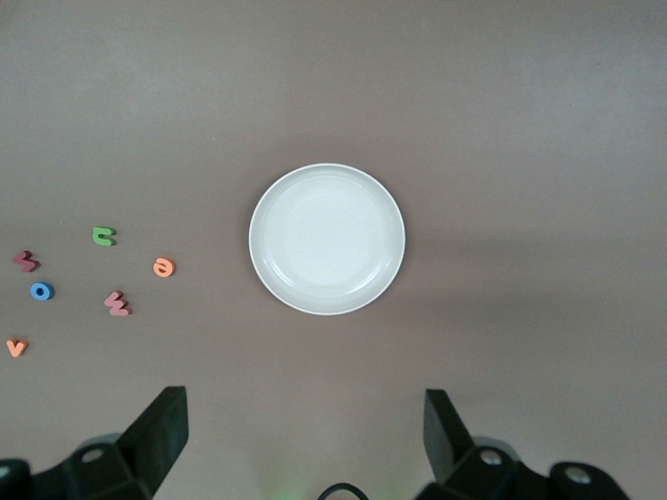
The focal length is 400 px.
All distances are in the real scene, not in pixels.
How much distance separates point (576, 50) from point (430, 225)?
0.272 meters

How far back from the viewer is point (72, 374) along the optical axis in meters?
0.588

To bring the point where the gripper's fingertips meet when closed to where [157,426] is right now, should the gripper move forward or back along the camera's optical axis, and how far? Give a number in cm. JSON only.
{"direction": "back", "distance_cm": 3.9}

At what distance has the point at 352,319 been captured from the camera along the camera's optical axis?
56.8cm

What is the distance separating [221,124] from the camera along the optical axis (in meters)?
0.501

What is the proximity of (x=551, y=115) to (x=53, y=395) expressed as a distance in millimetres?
799

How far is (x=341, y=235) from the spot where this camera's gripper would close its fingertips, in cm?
38.0

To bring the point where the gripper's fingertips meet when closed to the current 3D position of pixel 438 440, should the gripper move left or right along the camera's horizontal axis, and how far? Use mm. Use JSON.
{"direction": "right", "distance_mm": 43}

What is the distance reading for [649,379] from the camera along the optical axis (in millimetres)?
594

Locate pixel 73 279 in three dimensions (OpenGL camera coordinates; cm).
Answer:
(-36.2, -3.9, -55.0)

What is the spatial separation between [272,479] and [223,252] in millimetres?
378

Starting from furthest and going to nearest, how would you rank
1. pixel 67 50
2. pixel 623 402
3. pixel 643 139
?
pixel 623 402
pixel 643 139
pixel 67 50

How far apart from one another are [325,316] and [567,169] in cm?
37.5

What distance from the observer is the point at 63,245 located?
1.764 feet

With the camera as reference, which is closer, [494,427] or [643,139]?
[643,139]

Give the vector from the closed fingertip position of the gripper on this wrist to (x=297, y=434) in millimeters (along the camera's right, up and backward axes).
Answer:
(-48, -222, -454)

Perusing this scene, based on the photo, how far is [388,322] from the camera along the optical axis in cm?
57.0

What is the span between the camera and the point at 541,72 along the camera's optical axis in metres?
0.490

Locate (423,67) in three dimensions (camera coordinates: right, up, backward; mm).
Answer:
(106, 224, -488)

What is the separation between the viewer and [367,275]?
21.44 inches

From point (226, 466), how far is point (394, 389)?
0.294m

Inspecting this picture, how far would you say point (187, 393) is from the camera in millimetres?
597

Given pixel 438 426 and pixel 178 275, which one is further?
pixel 178 275

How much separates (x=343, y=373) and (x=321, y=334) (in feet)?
0.228

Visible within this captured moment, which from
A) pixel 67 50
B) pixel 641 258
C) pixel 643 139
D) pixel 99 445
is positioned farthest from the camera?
pixel 641 258

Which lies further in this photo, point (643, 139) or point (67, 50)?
point (643, 139)

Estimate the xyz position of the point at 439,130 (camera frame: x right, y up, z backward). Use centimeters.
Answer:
(13.0, 15.2, -50.6)
